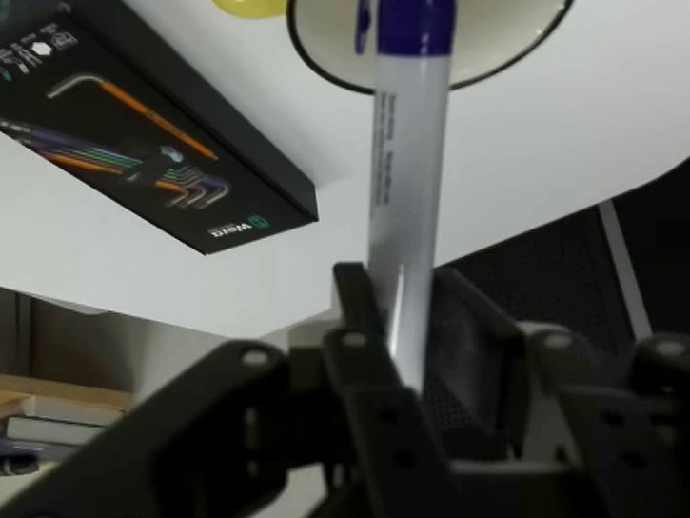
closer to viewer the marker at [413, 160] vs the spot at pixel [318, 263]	marker at [413, 160]
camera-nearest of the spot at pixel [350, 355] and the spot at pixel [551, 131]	spot at pixel [350, 355]
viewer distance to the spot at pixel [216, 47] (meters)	0.36
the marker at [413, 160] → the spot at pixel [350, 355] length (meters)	0.05
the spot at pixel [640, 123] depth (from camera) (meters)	0.47
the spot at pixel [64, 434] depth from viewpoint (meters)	1.23
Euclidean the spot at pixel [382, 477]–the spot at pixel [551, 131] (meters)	0.42
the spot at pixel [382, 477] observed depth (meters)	0.09
